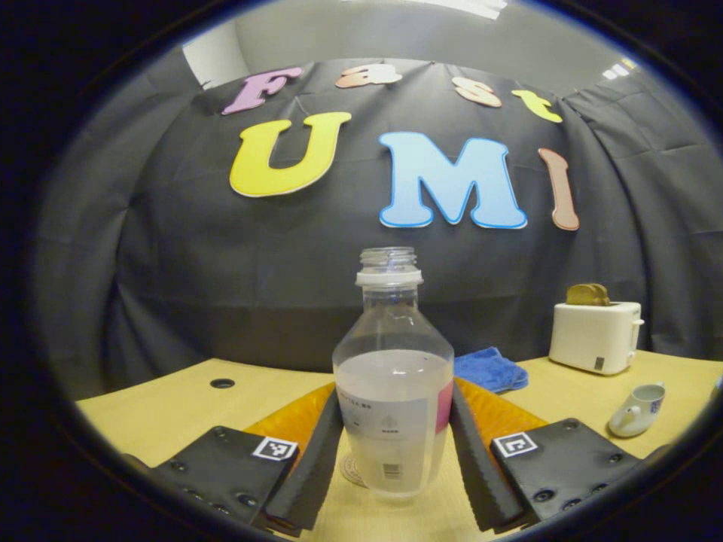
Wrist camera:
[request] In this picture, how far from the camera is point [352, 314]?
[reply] 21.0 inches
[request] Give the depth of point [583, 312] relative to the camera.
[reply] 14.0 inches
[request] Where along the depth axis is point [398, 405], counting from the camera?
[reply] 3.4 inches
